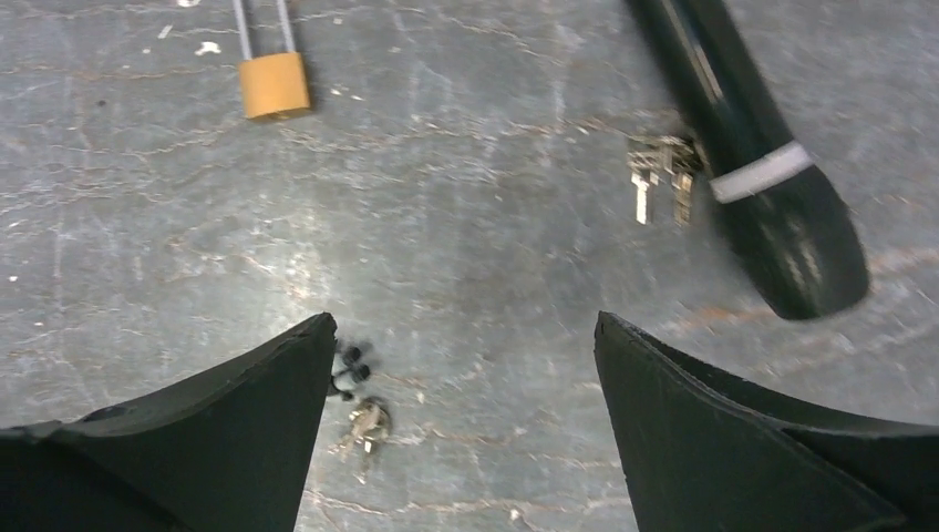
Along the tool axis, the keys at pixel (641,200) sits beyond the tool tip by 8.9cm.
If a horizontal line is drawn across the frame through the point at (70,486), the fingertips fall above it.
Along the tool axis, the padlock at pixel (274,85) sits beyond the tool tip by 11.9cm.
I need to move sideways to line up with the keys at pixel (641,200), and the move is 8.5cm right.
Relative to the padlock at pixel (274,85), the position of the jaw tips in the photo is lower.
